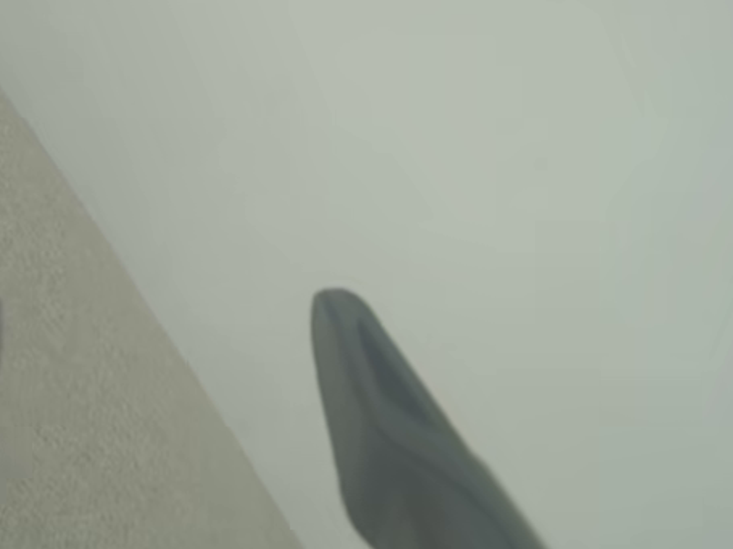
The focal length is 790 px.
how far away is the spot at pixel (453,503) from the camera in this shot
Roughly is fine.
Close to 3 inches.
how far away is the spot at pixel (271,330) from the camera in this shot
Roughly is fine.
Close to 29 inches.
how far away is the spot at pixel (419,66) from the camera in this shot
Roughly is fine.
Close to 25 inches.
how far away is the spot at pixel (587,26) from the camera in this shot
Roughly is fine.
Close to 25 inches.
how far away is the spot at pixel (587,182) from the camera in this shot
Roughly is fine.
Close to 28 inches.
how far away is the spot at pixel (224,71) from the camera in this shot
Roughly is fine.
Close to 24 inches.
